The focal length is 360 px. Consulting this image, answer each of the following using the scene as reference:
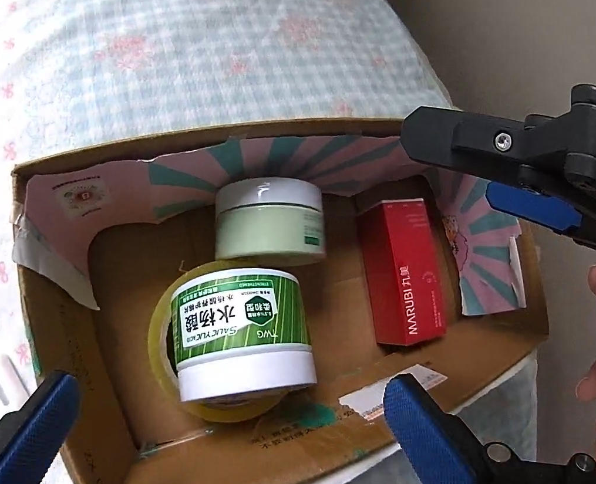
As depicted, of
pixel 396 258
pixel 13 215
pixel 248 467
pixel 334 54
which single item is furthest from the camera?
pixel 334 54

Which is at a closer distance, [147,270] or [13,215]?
[13,215]

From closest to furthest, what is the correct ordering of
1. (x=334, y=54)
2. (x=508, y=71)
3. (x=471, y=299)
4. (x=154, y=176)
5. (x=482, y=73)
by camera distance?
(x=154, y=176) → (x=471, y=299) → (x=334, y=54) → (x=508, y=71) → (x=482, y=73)

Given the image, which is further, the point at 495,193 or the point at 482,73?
the point at 482,73

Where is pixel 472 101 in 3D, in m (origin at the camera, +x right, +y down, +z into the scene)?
(0.305, -0.241, 0.537)

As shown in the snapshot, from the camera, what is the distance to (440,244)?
30.8 centimetres

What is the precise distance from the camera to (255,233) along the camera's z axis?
192 mm

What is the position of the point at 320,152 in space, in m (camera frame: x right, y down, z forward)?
(0.014, -0.053, 0.209)

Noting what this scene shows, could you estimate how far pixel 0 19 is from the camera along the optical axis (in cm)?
21.2

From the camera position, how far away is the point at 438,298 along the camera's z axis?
0.255 metres

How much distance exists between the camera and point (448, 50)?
0.538m

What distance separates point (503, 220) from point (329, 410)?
0.191 m

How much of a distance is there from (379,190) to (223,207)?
0.480 ft

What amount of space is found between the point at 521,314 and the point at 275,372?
21.3cm

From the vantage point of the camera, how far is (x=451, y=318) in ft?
0.959

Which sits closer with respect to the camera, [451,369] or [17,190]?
[17,190]

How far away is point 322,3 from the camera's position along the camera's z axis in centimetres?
34.9

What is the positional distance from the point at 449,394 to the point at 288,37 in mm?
328

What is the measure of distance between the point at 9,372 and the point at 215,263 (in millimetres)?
167

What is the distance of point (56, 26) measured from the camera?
23.3cm

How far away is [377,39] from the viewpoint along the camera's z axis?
1.197ft

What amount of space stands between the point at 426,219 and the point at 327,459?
184mm

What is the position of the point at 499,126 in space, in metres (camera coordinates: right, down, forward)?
(0.056, -0.032, 0.084)
